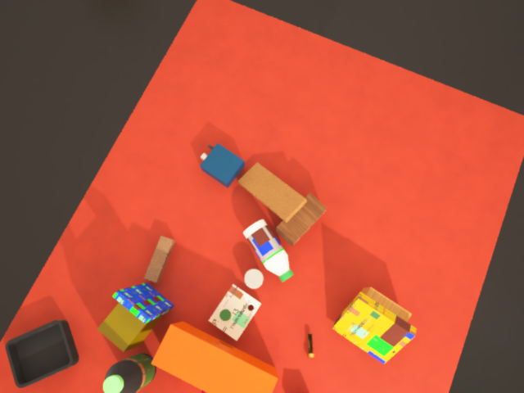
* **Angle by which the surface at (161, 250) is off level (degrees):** 0
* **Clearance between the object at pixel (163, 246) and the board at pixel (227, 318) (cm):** 14
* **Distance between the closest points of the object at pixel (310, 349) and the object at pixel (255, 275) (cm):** 14
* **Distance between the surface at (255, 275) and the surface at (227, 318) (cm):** 10
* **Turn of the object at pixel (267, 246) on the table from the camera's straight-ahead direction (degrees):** 34
